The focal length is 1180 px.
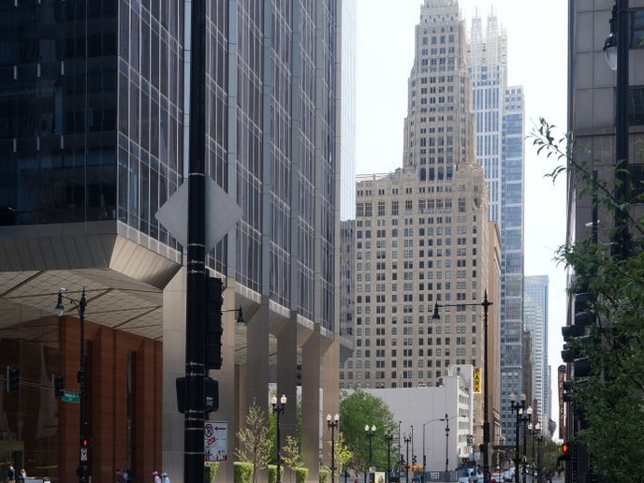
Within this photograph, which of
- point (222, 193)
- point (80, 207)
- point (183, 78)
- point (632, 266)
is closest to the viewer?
point (632, 266)

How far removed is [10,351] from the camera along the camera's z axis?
247 feet

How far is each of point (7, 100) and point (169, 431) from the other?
65.6 ft

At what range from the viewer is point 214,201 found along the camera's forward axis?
604 inches

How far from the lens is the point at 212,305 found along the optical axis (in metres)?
15.2

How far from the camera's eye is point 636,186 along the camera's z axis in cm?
5433

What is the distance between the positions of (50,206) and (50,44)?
26.9 ft

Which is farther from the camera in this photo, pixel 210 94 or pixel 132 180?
pixel 210 94

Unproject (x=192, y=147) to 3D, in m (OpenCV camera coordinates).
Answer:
(-1.64, -1.19, 14.93)

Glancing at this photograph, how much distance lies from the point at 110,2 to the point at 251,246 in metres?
25.1

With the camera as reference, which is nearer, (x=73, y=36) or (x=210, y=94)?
(x=73, y=36)

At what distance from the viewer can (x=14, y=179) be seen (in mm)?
58323

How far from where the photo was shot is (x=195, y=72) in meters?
14.8

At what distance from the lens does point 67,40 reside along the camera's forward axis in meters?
58.7

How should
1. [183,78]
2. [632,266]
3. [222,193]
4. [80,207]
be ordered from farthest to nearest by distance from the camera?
[183,78] → [80,207] → [222,193] → [632,266]

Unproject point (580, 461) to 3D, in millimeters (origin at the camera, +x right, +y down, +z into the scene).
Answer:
(10610, 9040, 48709)

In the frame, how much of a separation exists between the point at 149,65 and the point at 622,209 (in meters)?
54.0

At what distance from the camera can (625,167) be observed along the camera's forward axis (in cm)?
1631

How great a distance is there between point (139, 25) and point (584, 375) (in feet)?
143

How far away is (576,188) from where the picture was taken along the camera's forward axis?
11.9 meters

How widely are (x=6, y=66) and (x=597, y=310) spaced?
4893cm

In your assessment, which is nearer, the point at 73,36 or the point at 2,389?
the point at 73,36

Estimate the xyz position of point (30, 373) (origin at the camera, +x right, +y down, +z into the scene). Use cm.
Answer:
(-1934, 872, 7819)
